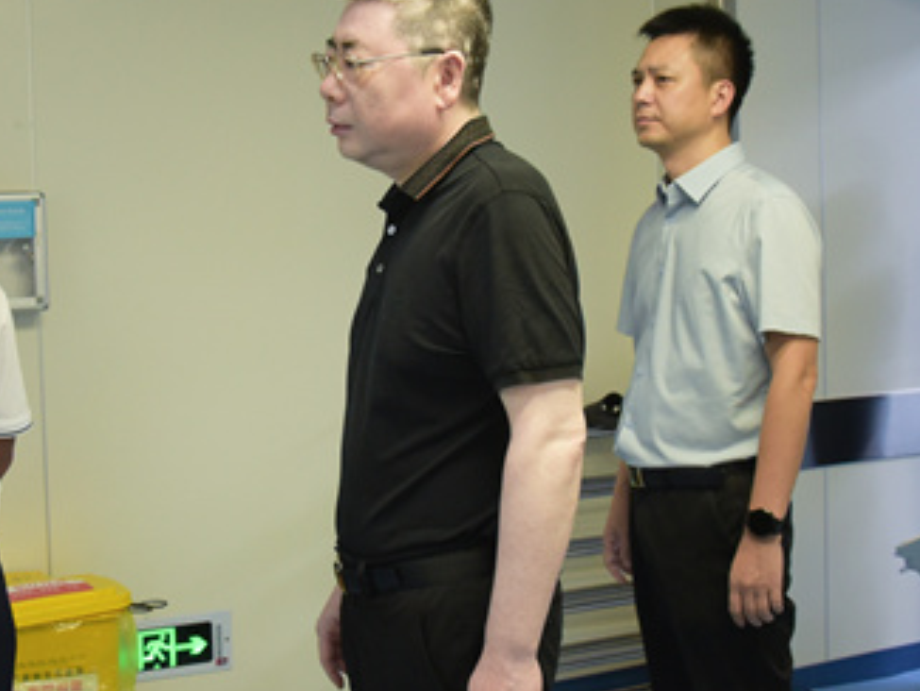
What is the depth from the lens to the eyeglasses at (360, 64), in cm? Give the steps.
Edge pixels: (311, 67), (446, 50)
True span across the view ≈ 16.4 cm
Apparent span = √((446 - 311)² + (67 - 50)²) = 136 px
Focal length ≈ 1510 px
Distance = focal length × true span / apparent span = 1510 × 16.4 / 136 = 182.1 cm
